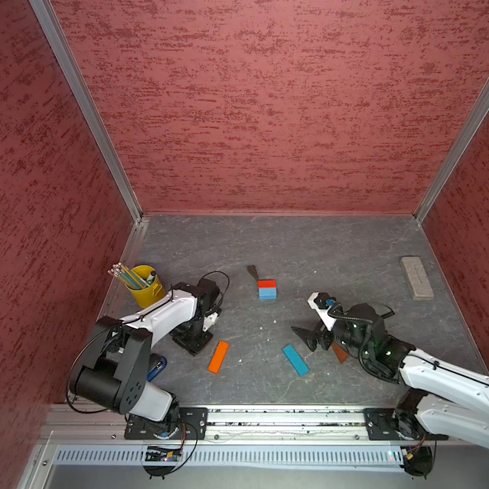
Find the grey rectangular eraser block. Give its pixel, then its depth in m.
(417, 277), 1.013 m
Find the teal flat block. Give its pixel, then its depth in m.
(300, 365), 0.847 m
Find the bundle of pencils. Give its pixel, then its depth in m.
(118, 269), 0.843 m
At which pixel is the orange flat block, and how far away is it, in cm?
(219, 355), 86.3 cm
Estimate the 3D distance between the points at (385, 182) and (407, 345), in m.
0.698
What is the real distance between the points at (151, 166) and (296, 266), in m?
0.648
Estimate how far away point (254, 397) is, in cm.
79.9
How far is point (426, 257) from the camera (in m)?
1.104
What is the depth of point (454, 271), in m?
1.061
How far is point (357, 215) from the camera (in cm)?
126.4
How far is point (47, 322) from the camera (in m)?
0.761
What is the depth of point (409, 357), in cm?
59.5
